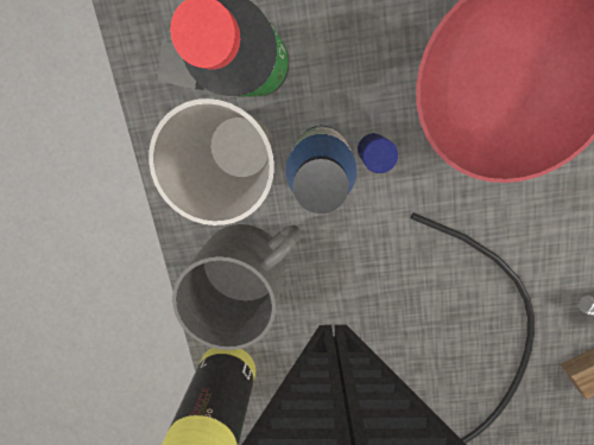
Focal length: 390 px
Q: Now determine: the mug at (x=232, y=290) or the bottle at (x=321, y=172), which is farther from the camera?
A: The mug
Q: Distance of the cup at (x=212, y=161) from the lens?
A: Around 34.9 centimeters
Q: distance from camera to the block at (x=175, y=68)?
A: Around 31.3 centimeters
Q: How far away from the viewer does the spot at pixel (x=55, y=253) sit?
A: Around 122.4 centimeters
